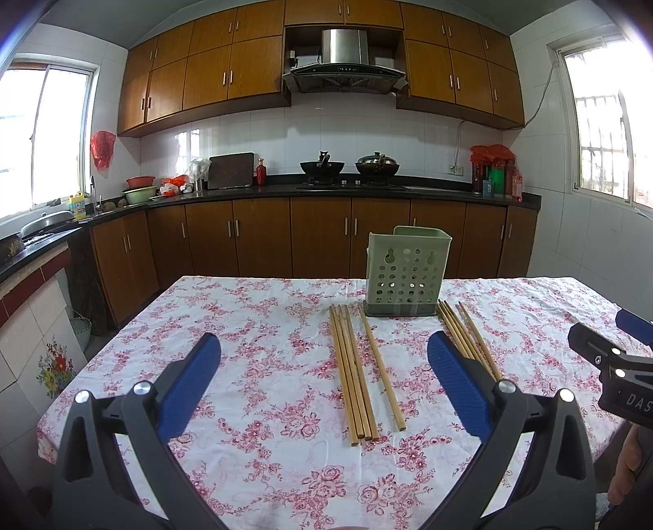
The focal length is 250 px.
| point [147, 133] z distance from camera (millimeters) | 1693 |
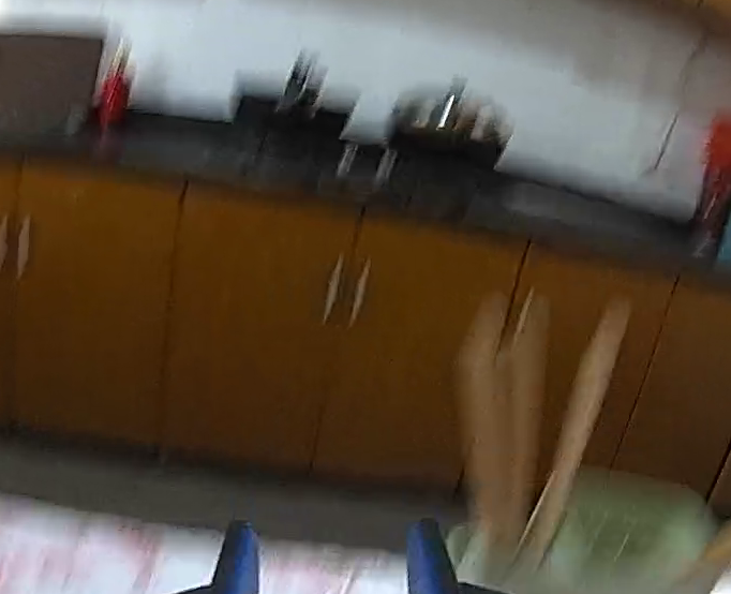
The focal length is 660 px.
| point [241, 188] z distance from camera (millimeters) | 1323 |
